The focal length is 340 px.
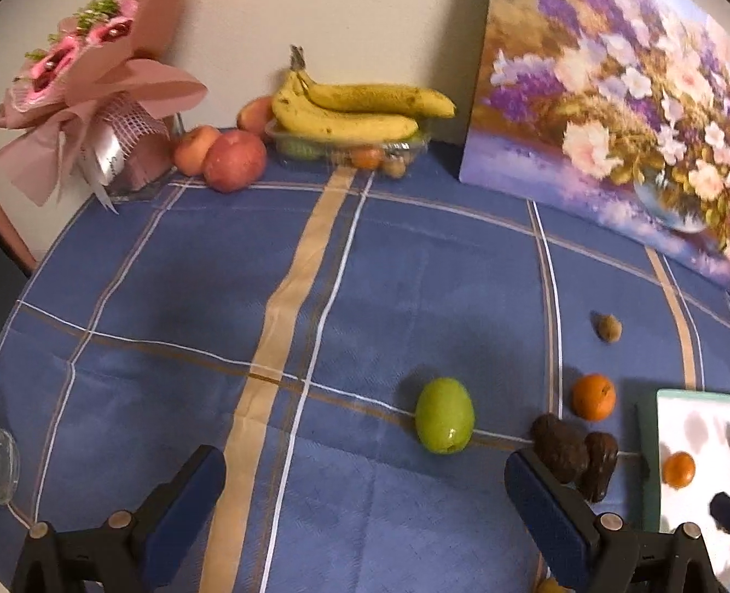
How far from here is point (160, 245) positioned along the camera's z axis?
31.1 cm

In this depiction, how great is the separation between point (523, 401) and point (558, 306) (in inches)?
4.21

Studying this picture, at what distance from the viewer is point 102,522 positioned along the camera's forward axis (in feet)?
0.50

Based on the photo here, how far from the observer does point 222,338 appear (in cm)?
24.7

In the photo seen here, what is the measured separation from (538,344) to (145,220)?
44.1cm

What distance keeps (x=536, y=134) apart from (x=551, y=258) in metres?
0.15

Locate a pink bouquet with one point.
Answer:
(93, 108)

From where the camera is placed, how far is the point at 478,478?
194 mm

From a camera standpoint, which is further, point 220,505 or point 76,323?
point 76,323

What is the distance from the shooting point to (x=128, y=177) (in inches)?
13.02

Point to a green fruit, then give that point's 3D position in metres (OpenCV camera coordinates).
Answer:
(444, 422), at (0.049, 0.075, 0.189)

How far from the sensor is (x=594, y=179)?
32.6cm

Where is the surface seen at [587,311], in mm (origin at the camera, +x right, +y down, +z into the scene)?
(217, 6, 276)

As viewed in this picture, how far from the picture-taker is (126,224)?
0.34 meters

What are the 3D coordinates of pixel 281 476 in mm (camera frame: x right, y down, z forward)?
(-55, 116, 191)

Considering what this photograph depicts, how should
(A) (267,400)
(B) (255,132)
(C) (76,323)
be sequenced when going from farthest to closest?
(B) (255,132) > (C) (76,323) > (A) (267,400)

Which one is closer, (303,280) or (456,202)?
(303,280)

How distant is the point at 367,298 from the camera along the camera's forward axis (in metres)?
0.27

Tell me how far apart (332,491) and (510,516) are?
4.91 inches

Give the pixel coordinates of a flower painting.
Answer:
(630, 100)

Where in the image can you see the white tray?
[649,446]
